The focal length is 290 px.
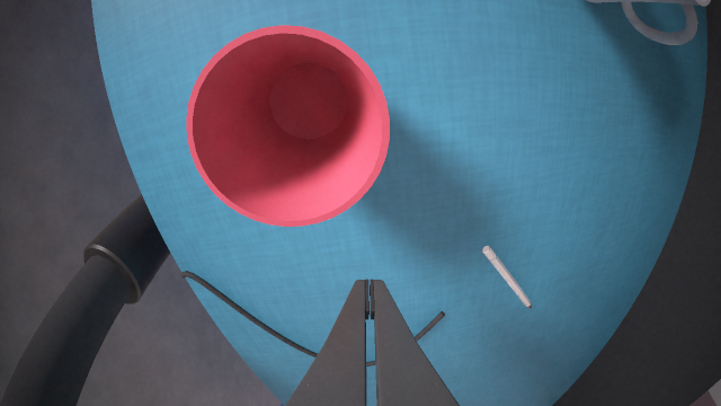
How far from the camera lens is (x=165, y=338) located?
537 mm

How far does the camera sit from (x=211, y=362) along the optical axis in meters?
0.699

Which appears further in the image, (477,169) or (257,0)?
(477,169)

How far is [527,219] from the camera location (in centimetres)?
24.1

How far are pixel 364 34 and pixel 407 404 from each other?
19.7cm

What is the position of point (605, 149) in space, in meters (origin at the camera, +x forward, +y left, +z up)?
(0.208, -0.243, 0.053)

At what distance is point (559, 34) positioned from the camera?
160mm

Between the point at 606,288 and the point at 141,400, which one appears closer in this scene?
the point at 606,288

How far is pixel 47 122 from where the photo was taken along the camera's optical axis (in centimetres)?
27.6

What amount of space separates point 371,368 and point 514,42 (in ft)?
1.310

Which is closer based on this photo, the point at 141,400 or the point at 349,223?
the point at 349,223

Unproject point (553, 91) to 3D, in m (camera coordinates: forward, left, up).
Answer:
(0.183, -0.156, 0.090)

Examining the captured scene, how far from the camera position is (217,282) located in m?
0.258

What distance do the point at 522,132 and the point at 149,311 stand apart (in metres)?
0.763

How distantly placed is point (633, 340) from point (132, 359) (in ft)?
3.449

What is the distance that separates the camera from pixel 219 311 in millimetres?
281

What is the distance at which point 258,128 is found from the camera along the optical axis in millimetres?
161
